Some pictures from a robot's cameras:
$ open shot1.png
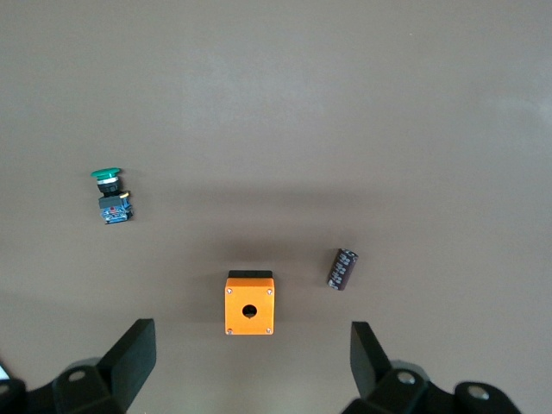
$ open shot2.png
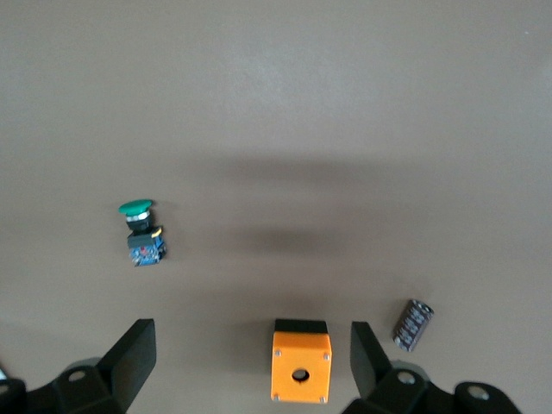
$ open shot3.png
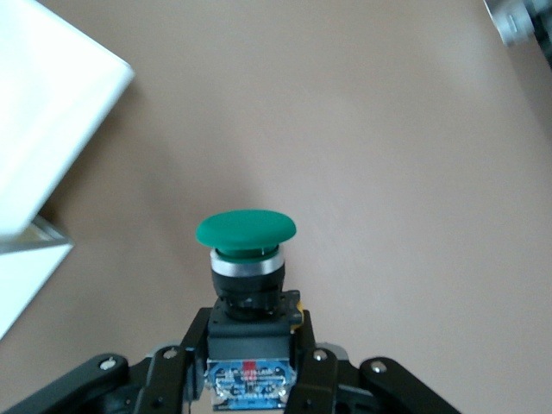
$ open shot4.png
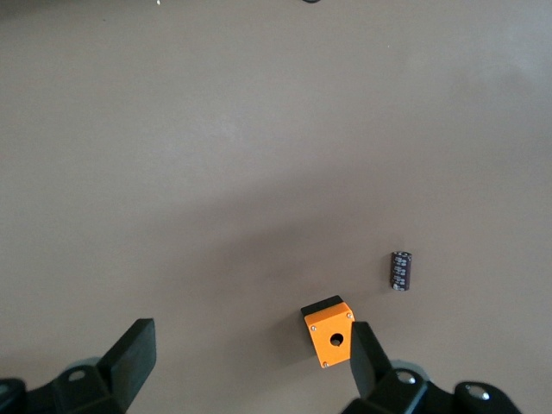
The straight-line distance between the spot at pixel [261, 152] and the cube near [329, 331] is 29.8cm.
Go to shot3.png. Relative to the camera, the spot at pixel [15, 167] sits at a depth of 32.4cm.
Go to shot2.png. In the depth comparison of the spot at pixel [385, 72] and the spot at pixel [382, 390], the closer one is the spot at pixel [382, 390].
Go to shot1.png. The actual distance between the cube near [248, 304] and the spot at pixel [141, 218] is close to 21.3cm.
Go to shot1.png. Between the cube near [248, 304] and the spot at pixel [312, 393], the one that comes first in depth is the cube near [248, 304].
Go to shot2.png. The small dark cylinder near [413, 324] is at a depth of 43.4cm.
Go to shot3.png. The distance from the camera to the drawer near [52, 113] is 32.3cm.
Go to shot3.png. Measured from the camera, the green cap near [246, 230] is 12.9cm away.
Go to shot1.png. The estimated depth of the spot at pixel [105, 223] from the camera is 51.6cm.
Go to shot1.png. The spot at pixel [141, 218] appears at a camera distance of 51.9cm.
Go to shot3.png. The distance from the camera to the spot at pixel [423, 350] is 39.0cm.
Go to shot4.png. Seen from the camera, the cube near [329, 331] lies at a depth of 51.6cm.
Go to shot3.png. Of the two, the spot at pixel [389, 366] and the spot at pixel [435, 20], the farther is the spot at pixel [435, 20].
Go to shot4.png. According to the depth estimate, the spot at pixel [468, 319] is 61.7cm from the camera.
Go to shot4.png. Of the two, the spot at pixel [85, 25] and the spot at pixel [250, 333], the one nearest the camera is the spot at pixel [85, 25].
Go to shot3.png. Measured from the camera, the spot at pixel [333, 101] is 39.3cm away.
